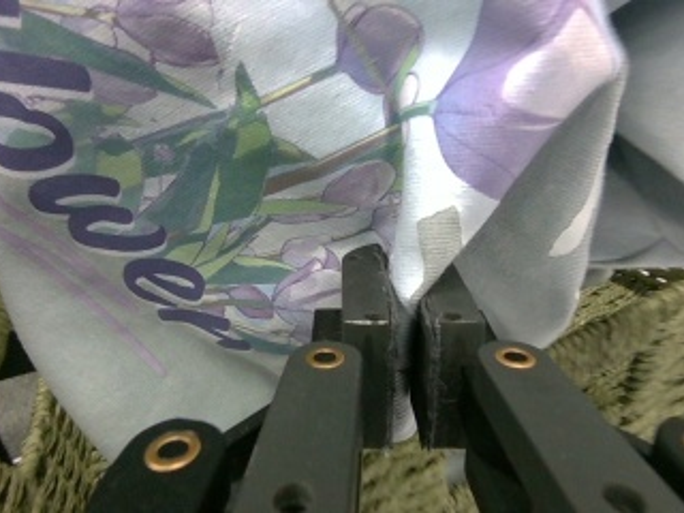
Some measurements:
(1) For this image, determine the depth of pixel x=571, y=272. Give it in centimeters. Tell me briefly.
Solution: About 8.6 cm from the camera.
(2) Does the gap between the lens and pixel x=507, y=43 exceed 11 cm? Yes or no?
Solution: no
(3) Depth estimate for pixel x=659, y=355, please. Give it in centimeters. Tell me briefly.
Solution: It's about 15.8 cm away.
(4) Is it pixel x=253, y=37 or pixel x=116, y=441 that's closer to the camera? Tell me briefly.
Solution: Looks like pixel x=253, y=37.
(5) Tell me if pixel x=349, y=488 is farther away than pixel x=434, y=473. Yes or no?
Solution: no
